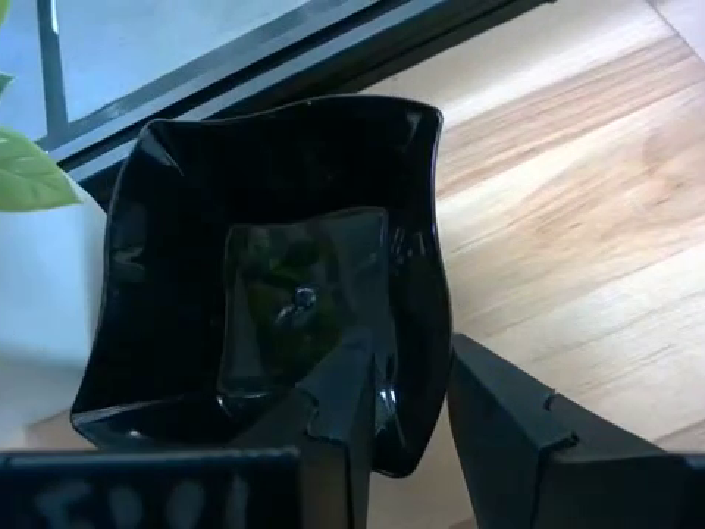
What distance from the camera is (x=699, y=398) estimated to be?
10.8cm

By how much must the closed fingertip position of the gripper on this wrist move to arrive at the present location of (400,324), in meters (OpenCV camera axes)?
(-0.001, -0.004, 0.018)

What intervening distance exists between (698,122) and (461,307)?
0.280 feet

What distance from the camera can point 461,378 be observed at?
8.8 centimetres

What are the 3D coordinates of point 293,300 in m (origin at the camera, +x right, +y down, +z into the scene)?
(-0.018, 0.011, 0.144)

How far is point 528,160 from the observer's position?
14.1 cm

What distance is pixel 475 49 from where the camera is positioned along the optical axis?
161 mm

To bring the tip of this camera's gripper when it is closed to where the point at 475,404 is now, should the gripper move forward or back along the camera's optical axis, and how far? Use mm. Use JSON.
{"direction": "back", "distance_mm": 27}

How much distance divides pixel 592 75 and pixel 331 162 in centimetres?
8.7

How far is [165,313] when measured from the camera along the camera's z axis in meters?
0.135

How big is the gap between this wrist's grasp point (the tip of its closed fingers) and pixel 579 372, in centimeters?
4.5

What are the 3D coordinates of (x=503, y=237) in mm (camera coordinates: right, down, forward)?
(43, -8, 135)

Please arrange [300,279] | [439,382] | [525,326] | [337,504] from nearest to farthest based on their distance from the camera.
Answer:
[337,504] → [439,382] → [525,326] → [300,279]

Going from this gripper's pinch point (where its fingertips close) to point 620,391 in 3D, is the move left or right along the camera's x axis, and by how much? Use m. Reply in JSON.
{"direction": "right", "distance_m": 0.052}

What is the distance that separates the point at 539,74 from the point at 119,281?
139mm

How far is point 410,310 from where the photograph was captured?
122 mm

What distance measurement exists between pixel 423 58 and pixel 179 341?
12.2 centimetres

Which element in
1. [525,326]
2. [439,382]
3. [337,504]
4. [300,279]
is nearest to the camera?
[337,504]

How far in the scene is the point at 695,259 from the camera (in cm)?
11.8

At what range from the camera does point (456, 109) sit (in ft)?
0.506

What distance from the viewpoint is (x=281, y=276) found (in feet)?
0.485

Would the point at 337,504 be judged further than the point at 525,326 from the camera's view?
No

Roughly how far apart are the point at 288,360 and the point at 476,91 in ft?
0.342

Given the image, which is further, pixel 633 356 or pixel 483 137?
pixel 483 137

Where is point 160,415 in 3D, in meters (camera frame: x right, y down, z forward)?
(-0.050, 0.039, 0.124)

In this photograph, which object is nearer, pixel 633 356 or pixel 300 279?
pixel 633 356

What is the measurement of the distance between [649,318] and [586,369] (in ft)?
0.068
